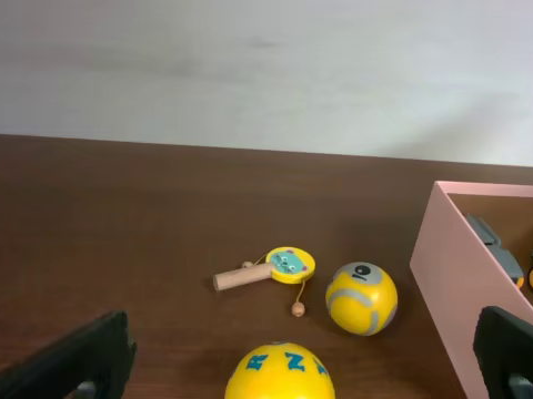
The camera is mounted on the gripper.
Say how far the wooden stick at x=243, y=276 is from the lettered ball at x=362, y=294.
11.6 centimetres
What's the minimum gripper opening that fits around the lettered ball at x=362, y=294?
5.5 centimetres
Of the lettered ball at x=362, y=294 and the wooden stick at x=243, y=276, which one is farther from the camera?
the wooden stick
